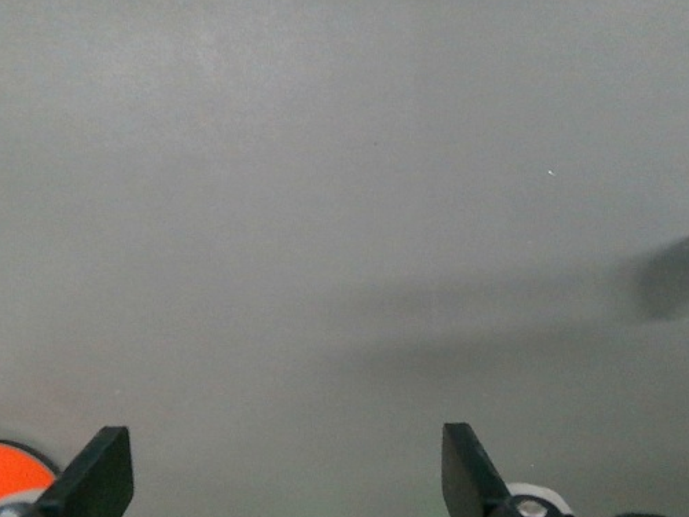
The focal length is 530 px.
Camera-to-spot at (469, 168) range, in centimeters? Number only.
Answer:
57.8
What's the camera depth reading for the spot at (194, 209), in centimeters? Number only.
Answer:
57.7
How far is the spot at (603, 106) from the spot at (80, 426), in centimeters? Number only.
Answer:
69.5
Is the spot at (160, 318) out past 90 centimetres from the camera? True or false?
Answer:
False.
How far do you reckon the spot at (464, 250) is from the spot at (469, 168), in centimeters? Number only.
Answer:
9.0
